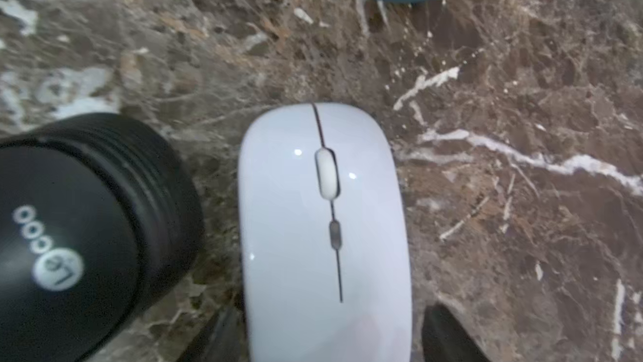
Which of the black mouse near column 33, row 241 and the white mouse near column 329, row 323 sits nearer to my fingertips?
A) the black mouse
B) the white mouse
B
